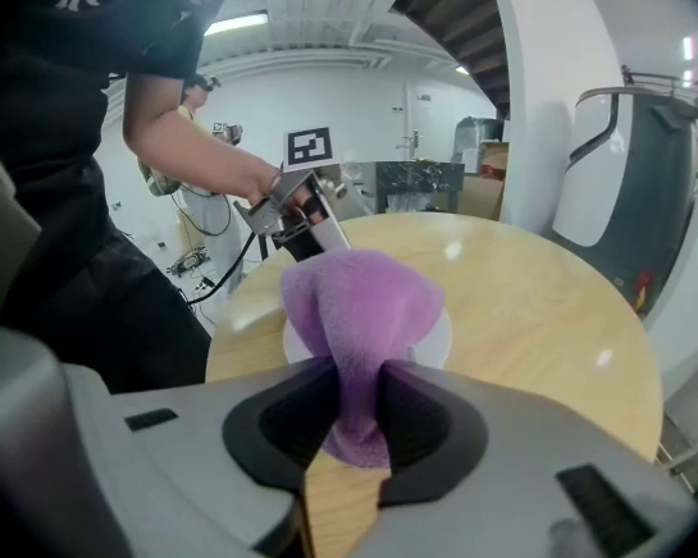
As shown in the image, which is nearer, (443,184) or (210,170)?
(210,170)

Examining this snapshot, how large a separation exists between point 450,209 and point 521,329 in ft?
3.231

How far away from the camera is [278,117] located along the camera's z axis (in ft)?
7.337

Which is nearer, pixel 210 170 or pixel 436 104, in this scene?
pixel 210 170

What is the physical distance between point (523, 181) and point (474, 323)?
1.002m

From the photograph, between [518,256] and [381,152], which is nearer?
[518,256]

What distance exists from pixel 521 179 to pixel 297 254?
1076mm

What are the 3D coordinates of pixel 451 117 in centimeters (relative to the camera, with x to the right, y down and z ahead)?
(186.6, -292.4, 257.3)

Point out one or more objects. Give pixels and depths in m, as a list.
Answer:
- plate (436, 343): 0.158 m
- cloth (360, 302): 0.099 m

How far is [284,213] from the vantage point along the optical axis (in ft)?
0.712

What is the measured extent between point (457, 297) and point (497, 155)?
158.5 cm

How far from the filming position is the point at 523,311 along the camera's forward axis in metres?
0.168

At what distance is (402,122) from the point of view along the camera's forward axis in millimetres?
2549

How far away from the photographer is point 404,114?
2.483m

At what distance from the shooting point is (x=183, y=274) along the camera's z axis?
68.92 inches

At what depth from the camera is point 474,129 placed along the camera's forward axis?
143.7 cm

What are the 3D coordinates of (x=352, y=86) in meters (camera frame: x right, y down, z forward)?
(0.035, -2.921, 2.146)

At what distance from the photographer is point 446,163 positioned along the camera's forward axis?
767 millimetres
